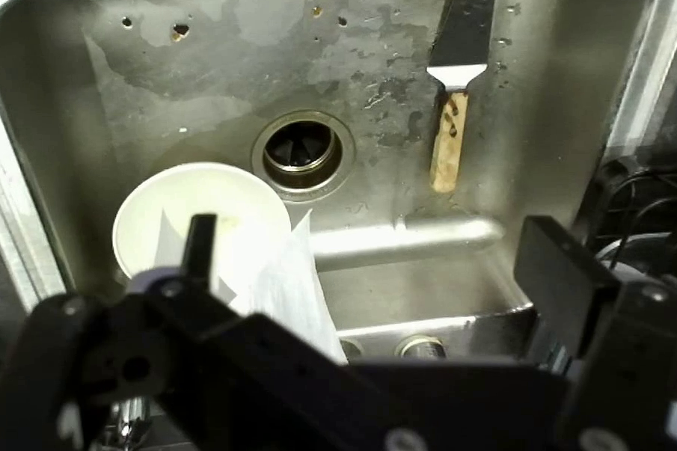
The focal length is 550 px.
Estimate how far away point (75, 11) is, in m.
0.482
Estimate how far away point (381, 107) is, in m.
0.569
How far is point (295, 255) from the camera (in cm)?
34.0
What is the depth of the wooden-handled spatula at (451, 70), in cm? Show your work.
Actual size ≈ 4.8 cm
Edges: (429, 65), (474, 77)
Apparent size = √((474 - 429)² + (77 - 65)²) = 47 px
Distance from the camera = focal length · actual size / apparent size = 550 · 4.8 / 47 = 56.2 cm
